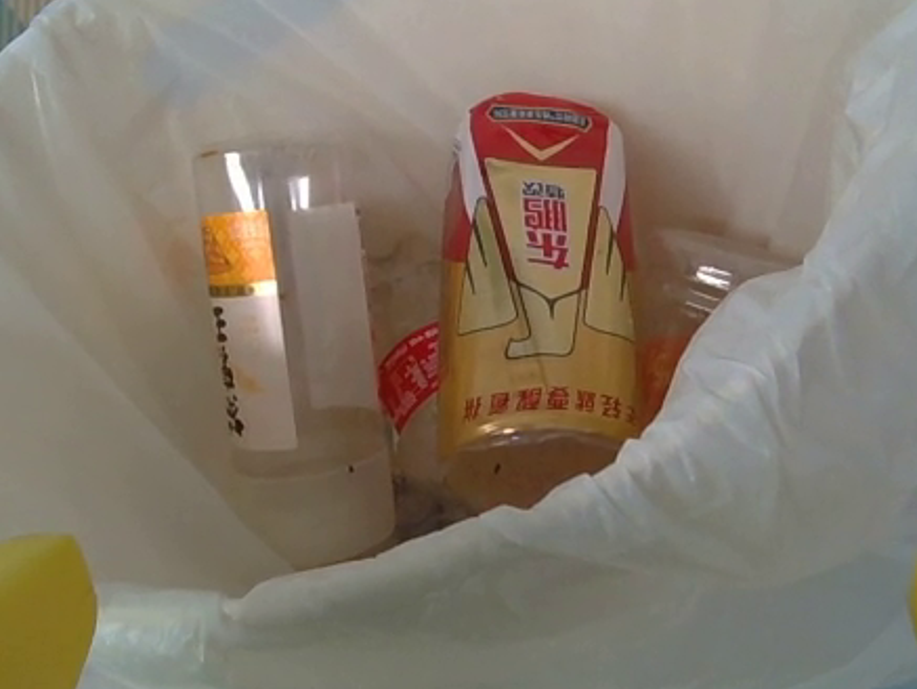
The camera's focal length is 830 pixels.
sideways alignment to the orange-labelled bottle at 269,364 (cm): 7.7 left
end effector approach offset of the orange-labelled bottle at 269,364 (cm): 17.2
TCP lateral offset to the red-and-yellow-labelled bottle at 542,290 (cm): 1.5 right
the red-and-yellow-labelled bottle at 542,290 z-depth (cm): 25.6
